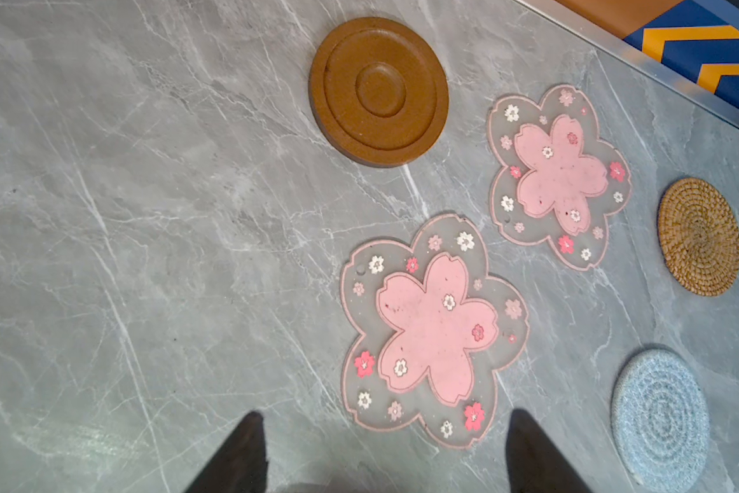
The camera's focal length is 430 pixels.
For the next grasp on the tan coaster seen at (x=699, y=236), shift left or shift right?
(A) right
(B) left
(A) right
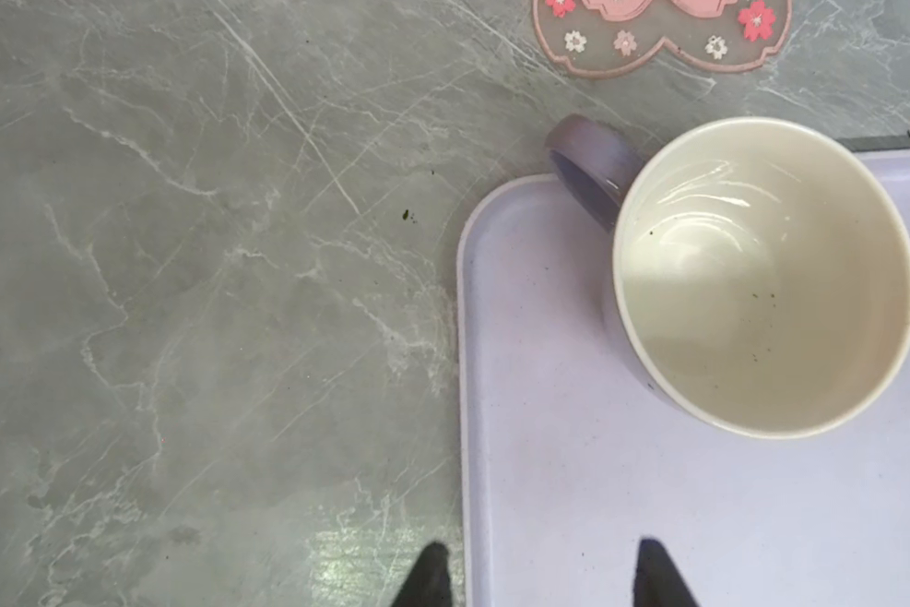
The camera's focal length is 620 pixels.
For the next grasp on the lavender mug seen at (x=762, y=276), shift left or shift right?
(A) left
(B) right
(B) right
